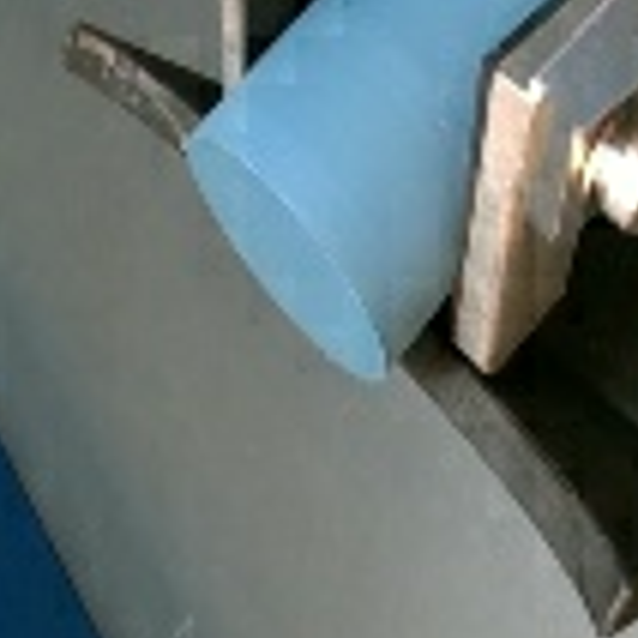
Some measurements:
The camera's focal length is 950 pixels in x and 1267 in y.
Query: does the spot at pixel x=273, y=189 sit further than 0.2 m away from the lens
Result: nope
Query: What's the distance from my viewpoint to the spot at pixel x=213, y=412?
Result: 0.248 m
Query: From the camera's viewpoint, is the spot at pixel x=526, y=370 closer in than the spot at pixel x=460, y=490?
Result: yep
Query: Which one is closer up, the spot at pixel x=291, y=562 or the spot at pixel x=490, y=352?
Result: the spot at pixel x=490, y=352
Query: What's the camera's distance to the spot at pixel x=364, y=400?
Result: 0.221 m
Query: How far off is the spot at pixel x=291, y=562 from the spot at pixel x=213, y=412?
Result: 0.038 m
